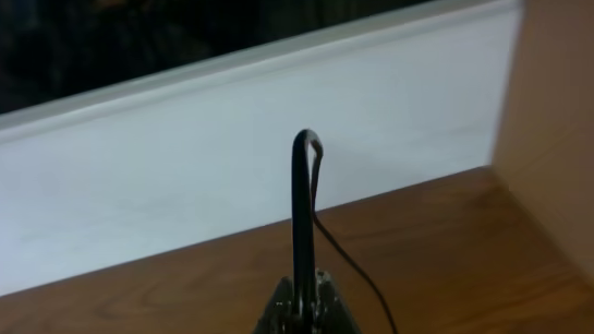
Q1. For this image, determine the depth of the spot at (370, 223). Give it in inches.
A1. Maybe 29.5 inches.

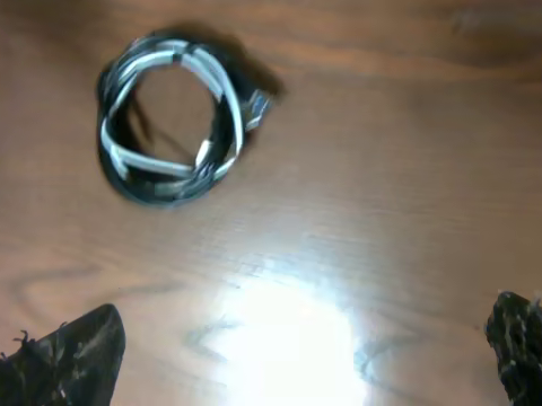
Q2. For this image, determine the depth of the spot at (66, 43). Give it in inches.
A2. Maybe 12.9 inches.

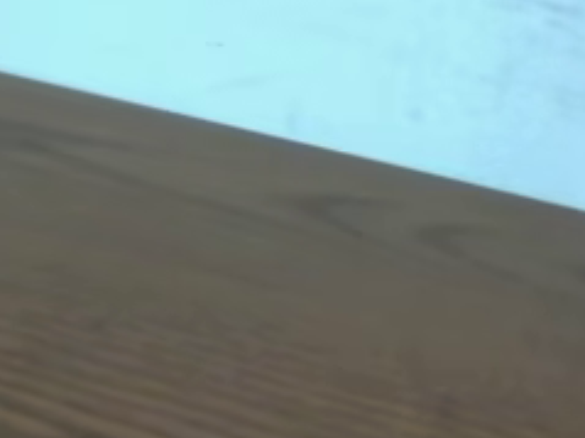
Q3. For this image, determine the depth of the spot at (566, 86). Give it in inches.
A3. Maybe 22.7 inches.

